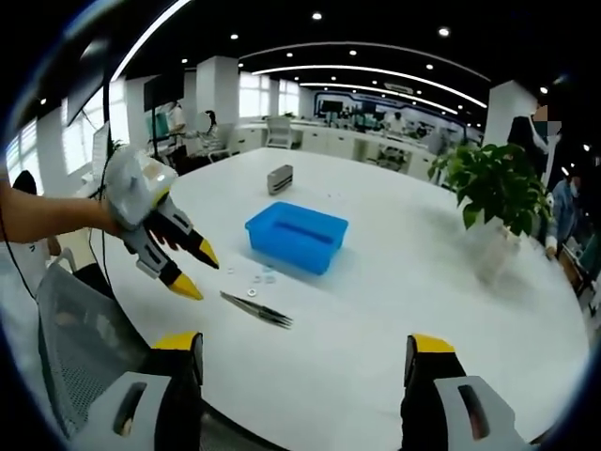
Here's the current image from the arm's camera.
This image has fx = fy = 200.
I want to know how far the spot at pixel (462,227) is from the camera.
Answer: From where the picture was taken, the spot at pixel (462,227) is about 0.525m away.
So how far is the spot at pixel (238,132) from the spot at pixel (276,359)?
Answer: The distance from the spot at pixel (238,132) to the spot at pixel (276,359) is 3.726m.
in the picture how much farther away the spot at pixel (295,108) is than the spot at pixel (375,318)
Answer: With the spot at pixel (375,318) set to zero depth, the spot at pixel (295,108) sits at 5.328m.
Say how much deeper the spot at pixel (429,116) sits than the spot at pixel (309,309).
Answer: Subtracting the depth of the spot at pixel (309,309) from that of the spot at pixel (429,116) gives 3.642m.
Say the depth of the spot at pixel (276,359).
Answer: Measured from the camera, the spot at pixel (276,359) is 0.216m away.
